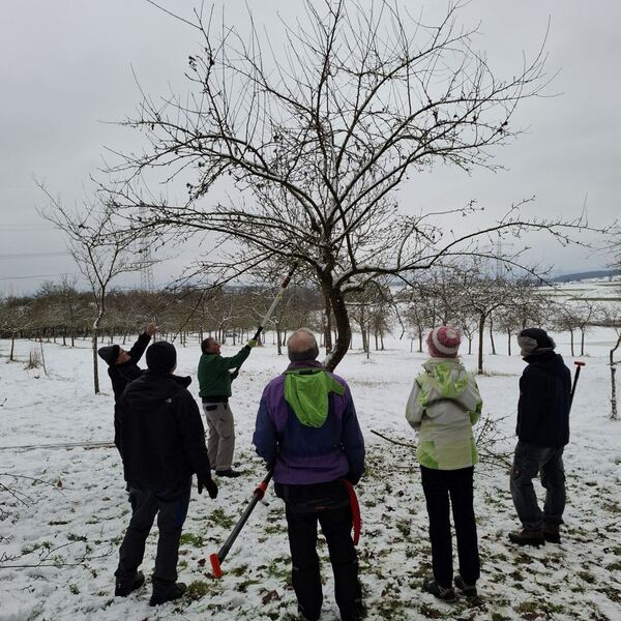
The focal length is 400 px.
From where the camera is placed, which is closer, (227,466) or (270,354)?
(227,466)

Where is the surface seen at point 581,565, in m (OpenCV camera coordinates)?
(2.38, 2.24, 3.49)

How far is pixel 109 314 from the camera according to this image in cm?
4303

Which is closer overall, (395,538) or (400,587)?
(400,587)

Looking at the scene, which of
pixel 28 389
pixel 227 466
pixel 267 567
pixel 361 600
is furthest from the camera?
pixel 28 389

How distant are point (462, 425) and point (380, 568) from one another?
5.05 ft

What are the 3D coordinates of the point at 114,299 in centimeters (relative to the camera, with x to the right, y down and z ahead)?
(-2458, -136, 4981)

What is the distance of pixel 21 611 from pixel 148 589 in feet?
2.88

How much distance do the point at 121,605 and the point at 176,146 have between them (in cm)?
424

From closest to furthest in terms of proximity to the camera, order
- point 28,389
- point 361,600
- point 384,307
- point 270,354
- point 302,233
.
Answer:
point 361,600, point 302,233, point 384,307, point 28,389, point 270,354

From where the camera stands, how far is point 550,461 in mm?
3947

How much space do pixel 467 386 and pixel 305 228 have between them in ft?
12.0

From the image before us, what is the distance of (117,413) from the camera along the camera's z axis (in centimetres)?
335

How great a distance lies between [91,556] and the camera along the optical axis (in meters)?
3.75

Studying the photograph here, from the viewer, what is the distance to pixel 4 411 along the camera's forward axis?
32.0ft

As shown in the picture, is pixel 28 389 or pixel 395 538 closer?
pixel 395 538

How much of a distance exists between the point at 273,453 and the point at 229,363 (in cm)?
307

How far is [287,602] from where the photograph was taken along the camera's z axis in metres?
3.04

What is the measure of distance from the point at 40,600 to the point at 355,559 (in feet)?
8.18

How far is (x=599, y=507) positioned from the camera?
15.6 feet

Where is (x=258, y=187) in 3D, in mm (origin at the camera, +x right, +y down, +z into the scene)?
(-691, -1622, 5258)

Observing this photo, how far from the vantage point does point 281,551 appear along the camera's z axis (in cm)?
381

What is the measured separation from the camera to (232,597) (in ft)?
10.2
